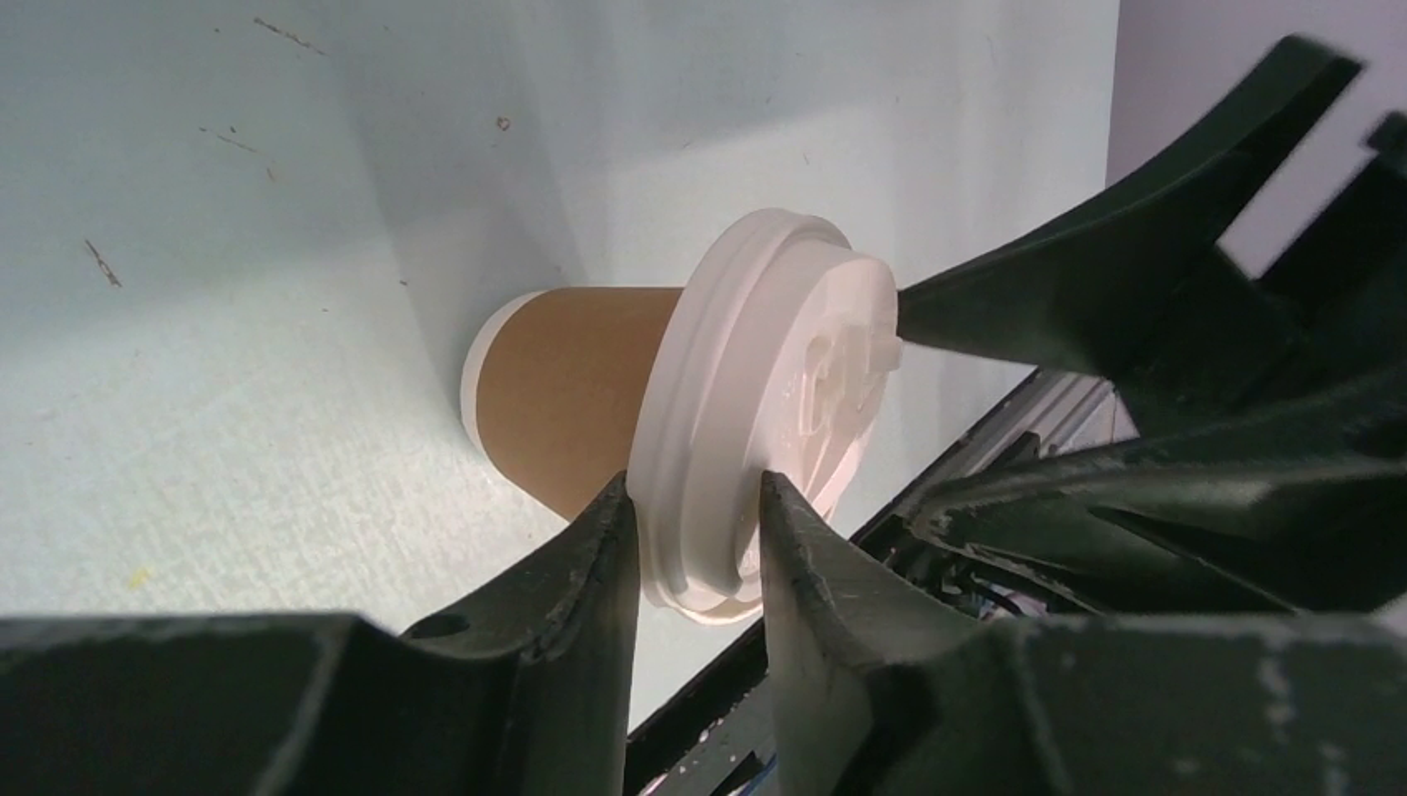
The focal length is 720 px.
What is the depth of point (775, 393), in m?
0.130
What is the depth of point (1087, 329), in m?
0.207
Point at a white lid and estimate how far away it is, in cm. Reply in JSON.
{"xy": [778, 347], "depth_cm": 12.7}
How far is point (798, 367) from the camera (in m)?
0.138
